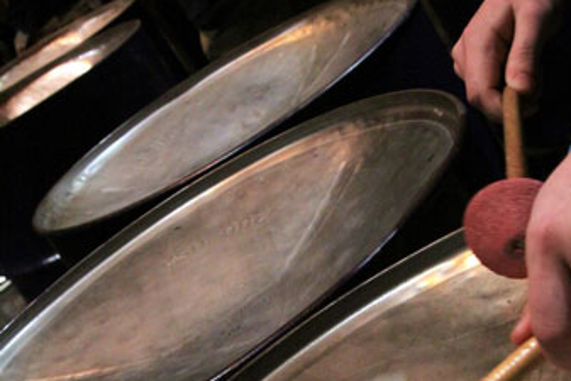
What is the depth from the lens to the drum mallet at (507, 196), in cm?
83.3
